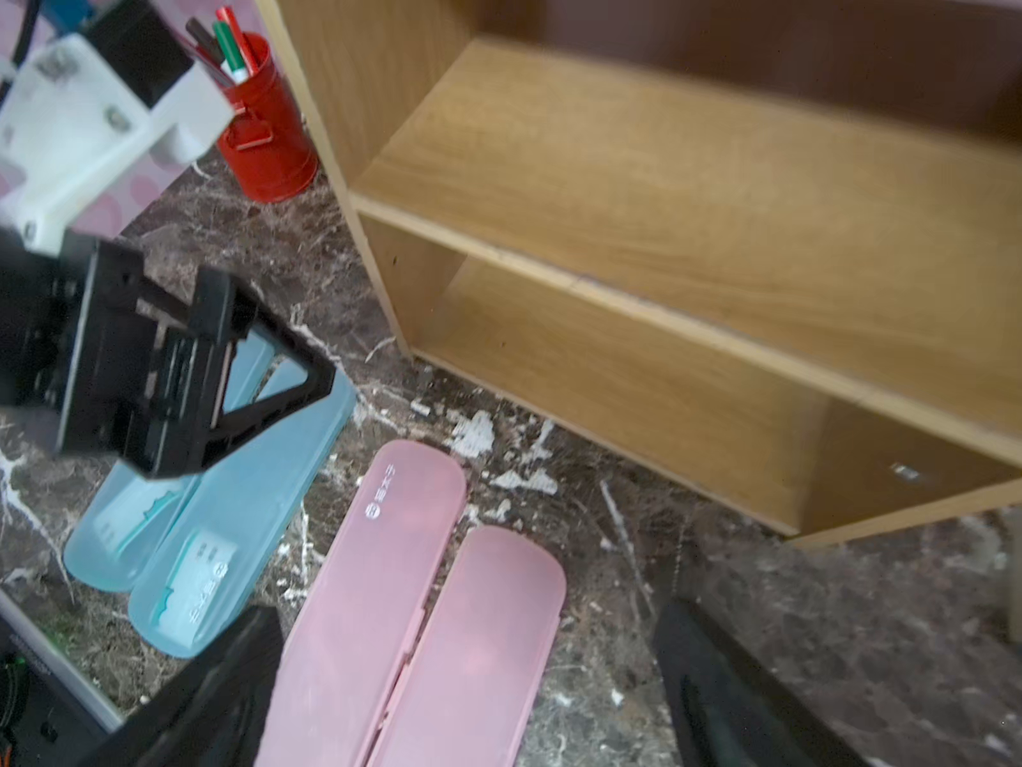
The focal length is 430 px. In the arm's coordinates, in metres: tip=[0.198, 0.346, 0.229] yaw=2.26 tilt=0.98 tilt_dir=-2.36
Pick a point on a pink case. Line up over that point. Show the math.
Pink case: pixel (467, 685)
Spot straight below the gripper: (500, 640)
Offset right in the image ≈ -0.021 m
Offset up in the image ≈ -0.023 m
Image right, in the arm's axes = (cos(yaw), sin(yaw)) = (cos(2.26), sin(2.26)) = (-0.636, 0.772)
Image up, in the arm's axes = (-sin(yaw), cos(yaw)) = (-0.772, -0.636)
Move = offset right * image right + offset up * image up = -0.021 * (-0.636, 0.772) + (-0.023) * (-0.772, -0.636) = (0.031, -0.002) m
Goal = tip + move = (0.198, 0.346) + (0.031, -0.002) = (0.229, 0.344) m
Distance to move = sqrt(0.031^2 + (-0.002)^2) = 0.031 m
Lined up already (within 0.02 m)? 0.031 >= 0.02, so no
